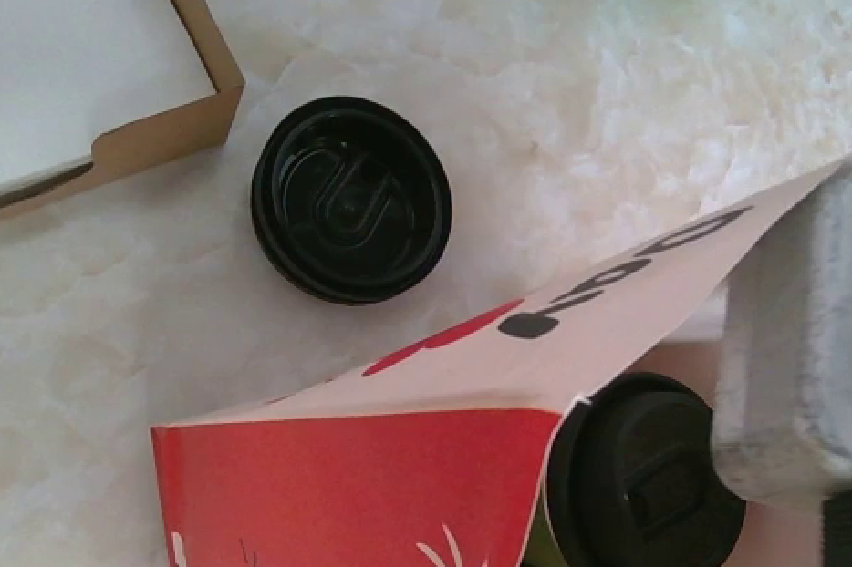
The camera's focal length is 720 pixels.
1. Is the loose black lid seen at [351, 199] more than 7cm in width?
yes
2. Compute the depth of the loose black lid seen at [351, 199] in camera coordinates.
It's roughly 33.1cm from the lens.
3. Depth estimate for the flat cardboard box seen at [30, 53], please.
Looks like 26.9cm.
